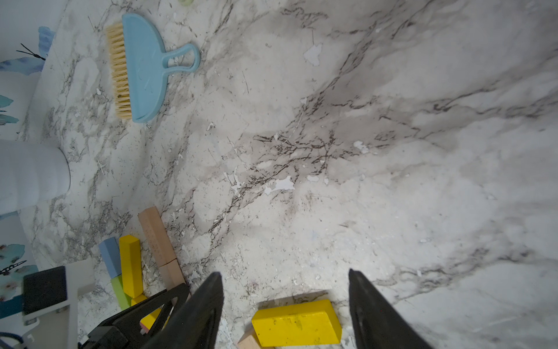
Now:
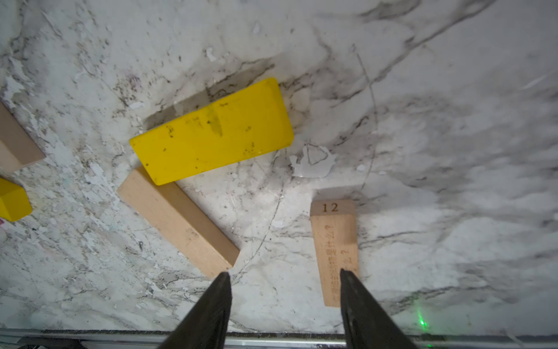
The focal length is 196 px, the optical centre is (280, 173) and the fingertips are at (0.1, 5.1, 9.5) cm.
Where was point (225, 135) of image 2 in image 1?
[303, 330]
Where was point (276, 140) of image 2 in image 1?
[331, 339]
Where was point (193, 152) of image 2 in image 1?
[285, 334]
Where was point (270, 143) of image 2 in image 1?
[328, 340]
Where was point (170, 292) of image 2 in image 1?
out of view
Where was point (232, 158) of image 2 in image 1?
[307, 342]
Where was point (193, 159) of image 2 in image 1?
[285, 338]
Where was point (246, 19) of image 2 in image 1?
[313, 272]
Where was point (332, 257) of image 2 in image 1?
out of view
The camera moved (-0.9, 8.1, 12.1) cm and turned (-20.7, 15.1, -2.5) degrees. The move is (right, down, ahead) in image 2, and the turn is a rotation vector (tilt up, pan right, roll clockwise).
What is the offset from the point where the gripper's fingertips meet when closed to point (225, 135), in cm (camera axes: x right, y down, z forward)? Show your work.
Match in image 1: (303, 330)
Lens distortion: small, but non-square pixels can throw off triangulation
Depth ≈ 9.7 cm
Right of the camera = (x − centre x) × depth / focal length = (225 − 280) × 9.7 / 196 = -2.7 cm
Down from the camera = (y − centre y) × depth / focal length = (135 − 173) × 9.7 / 196 = -1.9 cm
Offset = (right, down, depth) − fingertips = (-2.7, -1.9, 9.7) − (0.1, 5.1, 9.5) = (-2.8, -7.0, 0.2) cm
Would closing now pinch that exact spot? no
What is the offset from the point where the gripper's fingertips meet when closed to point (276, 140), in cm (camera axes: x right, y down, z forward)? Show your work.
Match in image 1: (331, 339)
Lens distortion: small, but non-square pixels can throw off triangulation
Depth ≈ 9.3 cm
Right of the camera = (x − centre x) × depth / focal length = (276 − 280) × 9.3 / 196 = -0.2 cm
Down from the camera = (y − centre y) × depth / focal length = (140 − 173) × 9.3 / 196 = -1.6 cm
Offset = (right, down, depth) − fingertips = (-0.2, -1.6, 9.3) − (0.1, 5.1, 9.5) = (-0.3, -6.7, -0.2) cm
Would closing now pinch that exact spot? no
